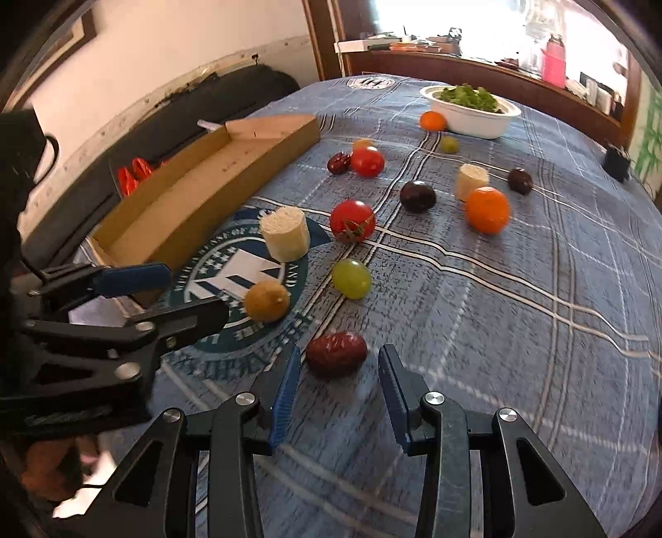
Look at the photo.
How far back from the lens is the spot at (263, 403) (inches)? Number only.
3.0
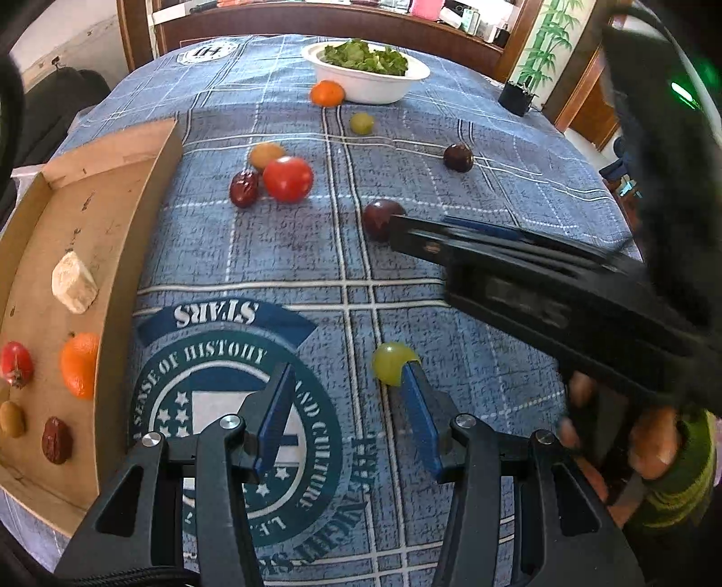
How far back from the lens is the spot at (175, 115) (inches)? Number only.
8.0
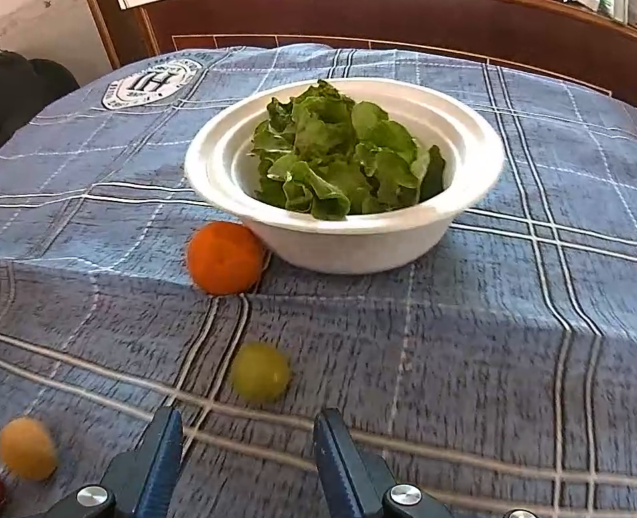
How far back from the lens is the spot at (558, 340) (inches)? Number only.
5.8
